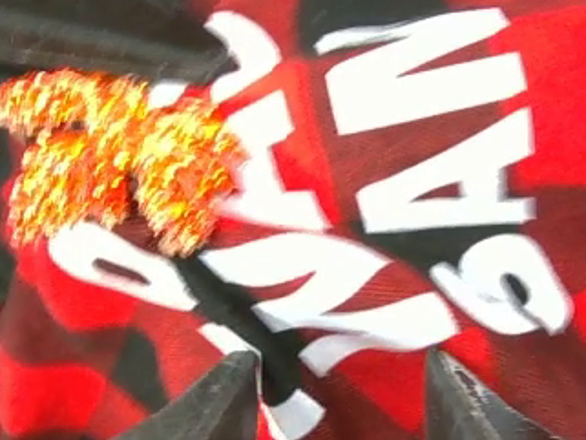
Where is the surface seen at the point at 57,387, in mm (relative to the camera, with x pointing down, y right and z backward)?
(54, -75, -230)

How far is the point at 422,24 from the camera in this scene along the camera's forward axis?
0.148 metres

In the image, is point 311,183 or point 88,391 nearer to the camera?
point 311,183

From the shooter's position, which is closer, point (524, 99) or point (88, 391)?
point (524, 99)

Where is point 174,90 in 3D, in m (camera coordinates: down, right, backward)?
(-0.025, -0.023, -0.144)

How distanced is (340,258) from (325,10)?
0.053 m

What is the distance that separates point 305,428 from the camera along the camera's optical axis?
0.528 feet

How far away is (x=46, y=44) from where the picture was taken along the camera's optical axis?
13.4 cm

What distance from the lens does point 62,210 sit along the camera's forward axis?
0.420ft

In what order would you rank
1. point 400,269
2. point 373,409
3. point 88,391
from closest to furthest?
point 400,269 < point 373,409 < point 88,391

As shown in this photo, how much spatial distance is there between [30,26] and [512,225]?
10.1cm

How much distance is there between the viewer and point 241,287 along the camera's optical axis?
14.2cm

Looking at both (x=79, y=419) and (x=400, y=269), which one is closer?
(x=400, y=269)

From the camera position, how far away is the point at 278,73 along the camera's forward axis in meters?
0.145

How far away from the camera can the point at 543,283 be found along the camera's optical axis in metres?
0.159

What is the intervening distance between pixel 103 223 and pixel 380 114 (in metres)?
0.057

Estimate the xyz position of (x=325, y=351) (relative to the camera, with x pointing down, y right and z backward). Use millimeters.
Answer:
(28, 7, -152)

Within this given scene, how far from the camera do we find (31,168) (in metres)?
0.129

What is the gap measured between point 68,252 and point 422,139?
0.078 metres

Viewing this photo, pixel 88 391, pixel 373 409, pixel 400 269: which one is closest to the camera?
pixel 400 269

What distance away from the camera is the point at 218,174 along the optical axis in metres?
0.136

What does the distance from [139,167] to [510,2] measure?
83 millimetres

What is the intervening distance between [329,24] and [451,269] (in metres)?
0.057
